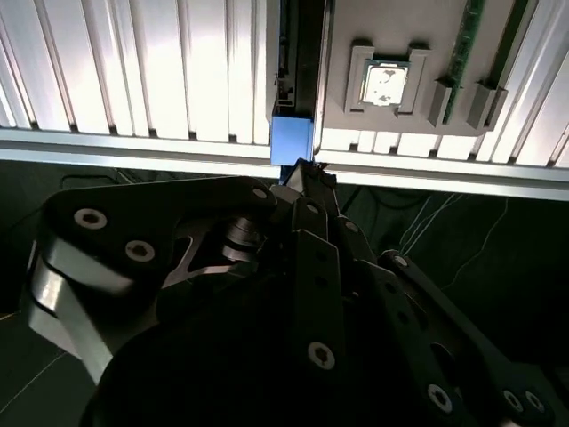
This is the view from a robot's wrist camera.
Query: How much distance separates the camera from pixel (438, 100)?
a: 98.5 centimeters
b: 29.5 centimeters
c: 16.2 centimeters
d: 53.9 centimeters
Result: b
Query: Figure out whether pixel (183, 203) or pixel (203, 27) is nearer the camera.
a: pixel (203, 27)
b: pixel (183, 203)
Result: b
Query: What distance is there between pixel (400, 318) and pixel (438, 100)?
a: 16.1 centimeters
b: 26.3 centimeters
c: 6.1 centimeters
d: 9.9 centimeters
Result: b
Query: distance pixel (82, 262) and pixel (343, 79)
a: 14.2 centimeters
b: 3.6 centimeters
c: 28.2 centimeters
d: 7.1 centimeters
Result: c
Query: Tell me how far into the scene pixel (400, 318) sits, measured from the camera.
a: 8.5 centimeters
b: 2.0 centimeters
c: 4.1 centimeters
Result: a
